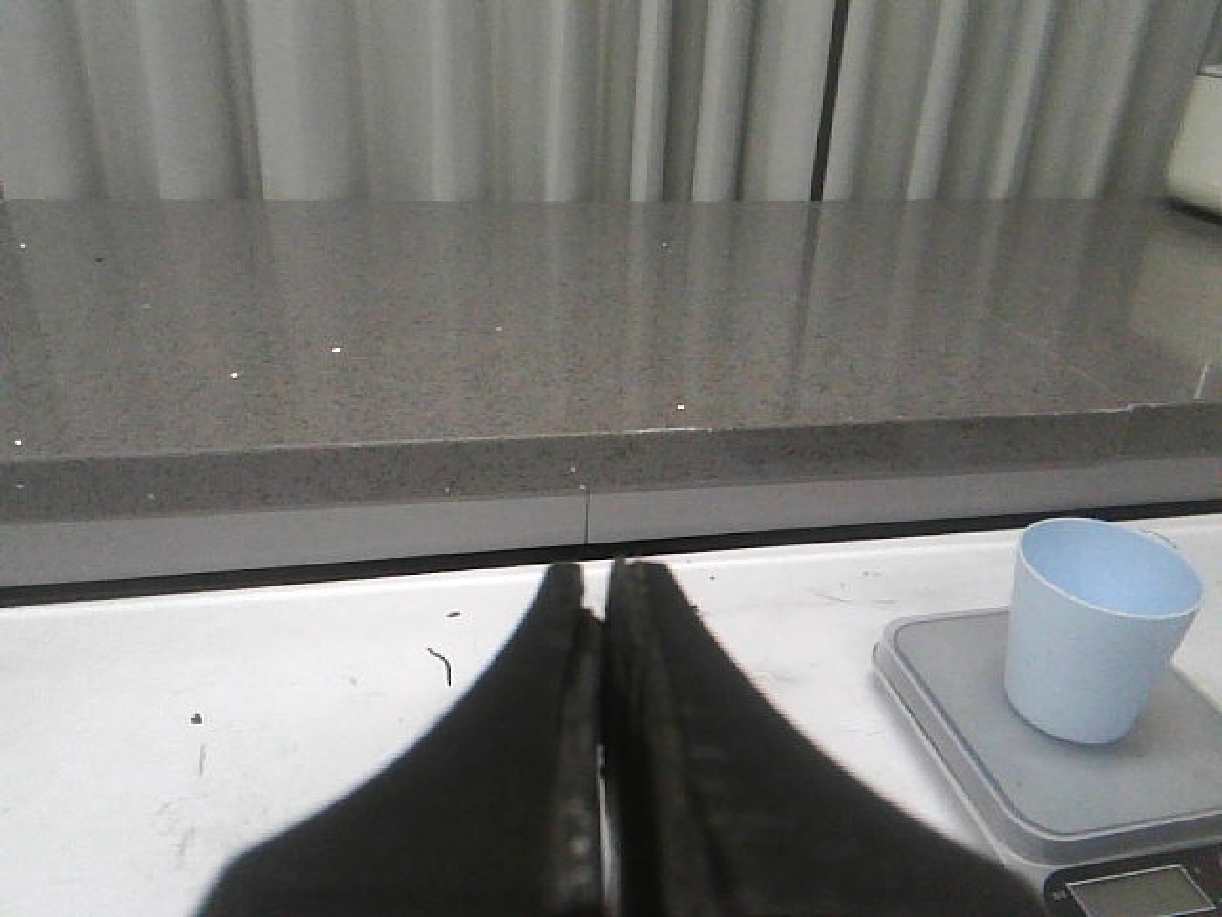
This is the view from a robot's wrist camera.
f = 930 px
<question>How long is the cup in actual size? I need it in centimetres.</question>
<answer>About 10.0 cm.</answer>
<question>depth from camera for the cup
I need it in centimetres.</question>
<answer>About 40.3 cm.</answer>
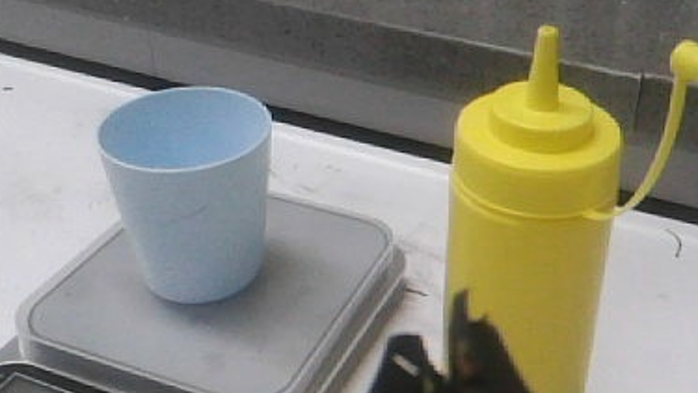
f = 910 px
<question>depth from camera for the cup
I need it in centimetres.</question>
<answer>About 43.5 cm.</answer>
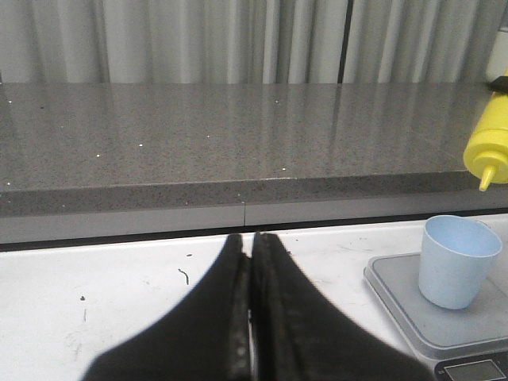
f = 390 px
<question>depth from camera for the bottle at (486, 152)
I need it in centimetres.</question>
<answer>About 41.5 cm.</answer>
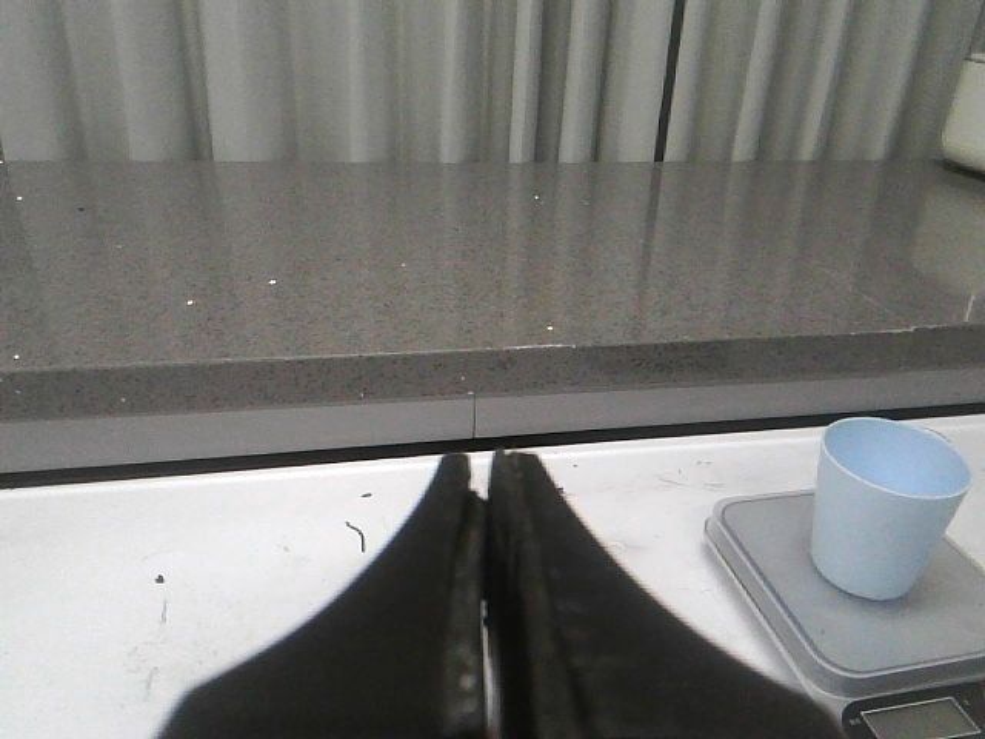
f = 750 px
<question>depth from camera for the cup
I need it in centimetres.</question>
<answer>About 43.9 cm.</answer>
